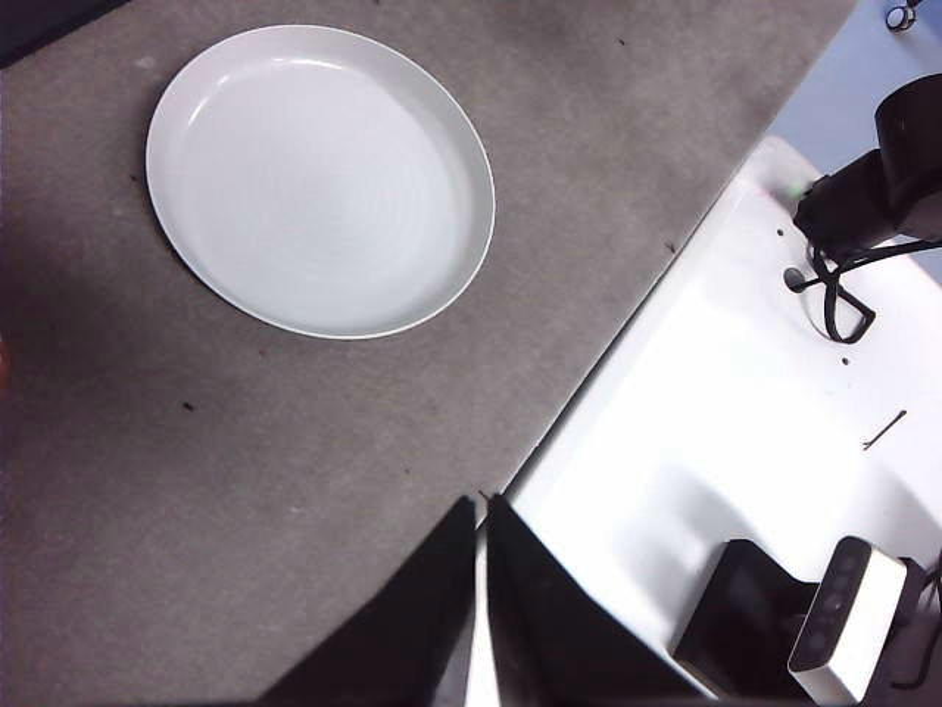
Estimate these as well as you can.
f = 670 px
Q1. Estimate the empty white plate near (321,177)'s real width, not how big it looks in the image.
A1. 0.187 m

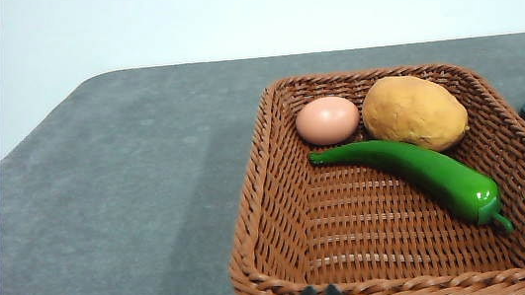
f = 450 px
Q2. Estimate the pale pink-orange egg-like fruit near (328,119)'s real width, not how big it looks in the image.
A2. 0.057 m

